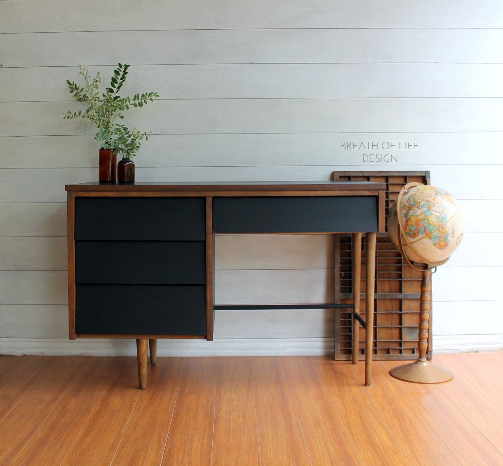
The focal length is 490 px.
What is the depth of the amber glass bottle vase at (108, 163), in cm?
231.6
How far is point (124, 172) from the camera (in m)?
2.316
